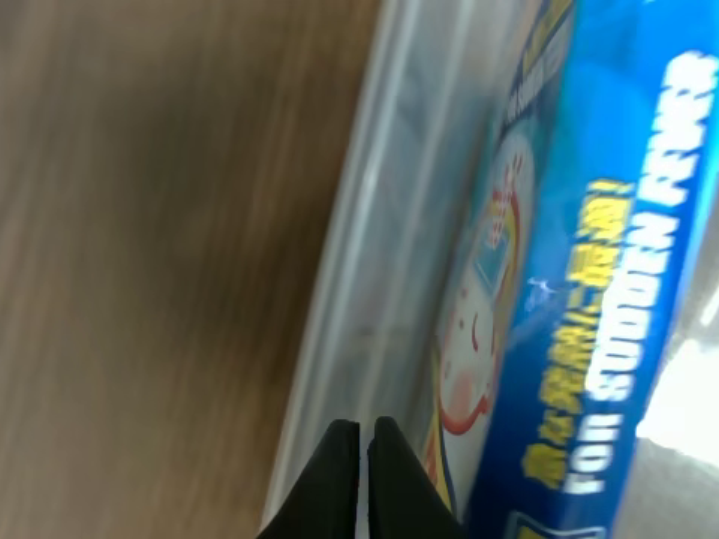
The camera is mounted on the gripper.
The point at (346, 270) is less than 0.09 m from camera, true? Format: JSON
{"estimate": false}
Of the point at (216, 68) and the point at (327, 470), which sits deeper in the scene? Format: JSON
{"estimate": "point at (216, 68)"}
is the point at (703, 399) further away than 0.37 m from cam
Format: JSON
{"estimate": false}
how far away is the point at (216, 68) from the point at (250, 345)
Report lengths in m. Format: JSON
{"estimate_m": 0.116}
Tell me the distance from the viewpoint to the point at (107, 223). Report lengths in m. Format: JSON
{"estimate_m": 0.221}
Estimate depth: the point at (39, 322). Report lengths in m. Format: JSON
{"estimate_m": 0.237}
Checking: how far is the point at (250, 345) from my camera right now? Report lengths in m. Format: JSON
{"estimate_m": 0.203}
